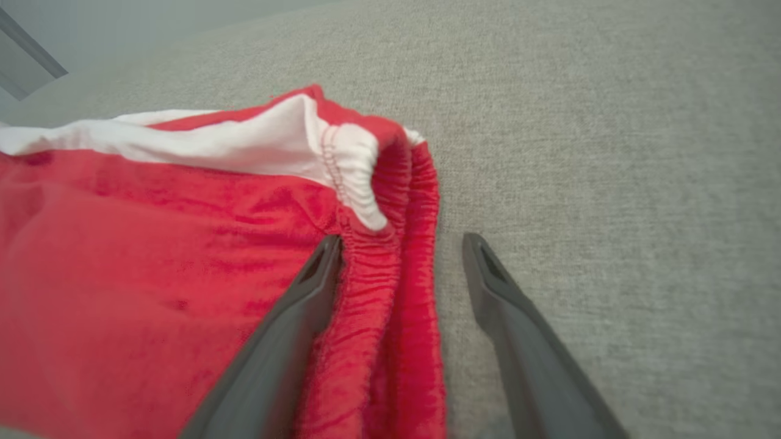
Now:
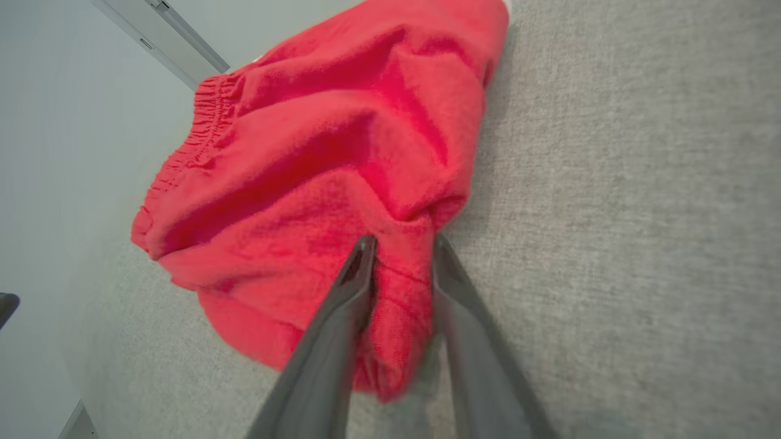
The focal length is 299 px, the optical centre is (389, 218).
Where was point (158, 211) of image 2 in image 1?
out of view
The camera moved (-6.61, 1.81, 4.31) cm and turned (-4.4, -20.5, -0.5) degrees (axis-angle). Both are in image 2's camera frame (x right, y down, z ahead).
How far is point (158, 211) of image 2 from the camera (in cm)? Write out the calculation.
In image 1: out of view, so can't triangulate
Estimated depth ≈ 14.0 cm
